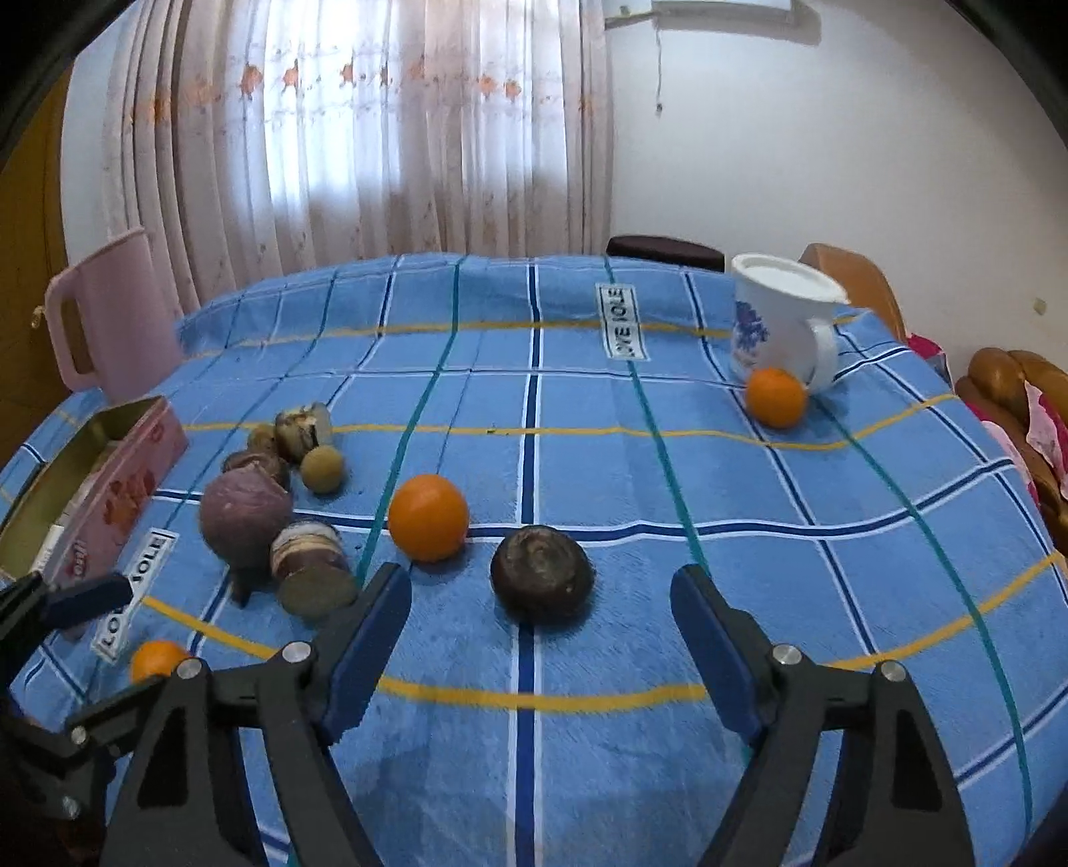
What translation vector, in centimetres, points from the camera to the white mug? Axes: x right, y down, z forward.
(17.7, -11.3, 24.0)

